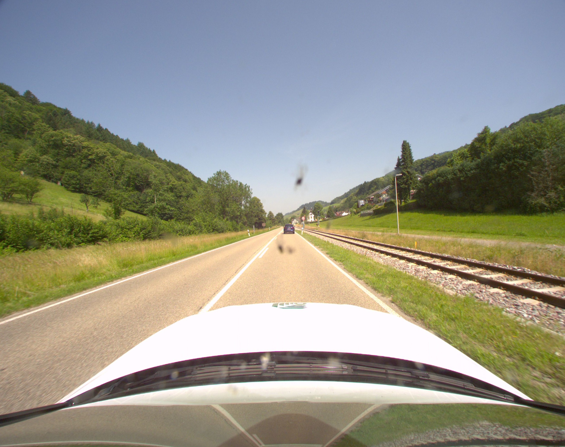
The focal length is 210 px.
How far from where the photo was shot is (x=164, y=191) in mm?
56078

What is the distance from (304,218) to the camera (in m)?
38.1

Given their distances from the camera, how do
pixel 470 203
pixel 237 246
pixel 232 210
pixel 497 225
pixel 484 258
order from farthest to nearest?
pixel 232 210, pixel 470 203, pixel 497 225, pixel 237 246, pixel 484 258

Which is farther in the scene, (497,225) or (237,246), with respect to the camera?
(497,225)

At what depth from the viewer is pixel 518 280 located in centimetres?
596

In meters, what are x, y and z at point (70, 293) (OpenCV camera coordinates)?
(-5.18, 1.68, 5.08)

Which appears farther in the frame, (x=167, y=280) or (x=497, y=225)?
(x=497, y=225)

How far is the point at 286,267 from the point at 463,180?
140 feet

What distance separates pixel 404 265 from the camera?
8.32 m

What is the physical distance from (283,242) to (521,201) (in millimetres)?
32413

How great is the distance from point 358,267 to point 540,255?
625cm

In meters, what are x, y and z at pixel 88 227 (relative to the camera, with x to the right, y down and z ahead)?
(-21.77, 0.52, 23.20)

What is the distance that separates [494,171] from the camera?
32.6 meters

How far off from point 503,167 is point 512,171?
1.09 m

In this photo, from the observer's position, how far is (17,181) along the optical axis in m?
50.2

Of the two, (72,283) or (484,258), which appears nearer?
(72,283)

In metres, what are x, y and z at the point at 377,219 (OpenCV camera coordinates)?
(25.47, -0.82, 59.30)

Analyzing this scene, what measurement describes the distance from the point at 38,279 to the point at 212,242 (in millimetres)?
12092

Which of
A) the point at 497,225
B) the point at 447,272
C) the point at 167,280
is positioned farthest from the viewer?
the point at 497,225

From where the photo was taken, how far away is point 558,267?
22.5 feet

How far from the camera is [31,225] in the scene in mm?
20794

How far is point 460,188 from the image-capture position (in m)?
37.6

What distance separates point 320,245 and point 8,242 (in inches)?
1065
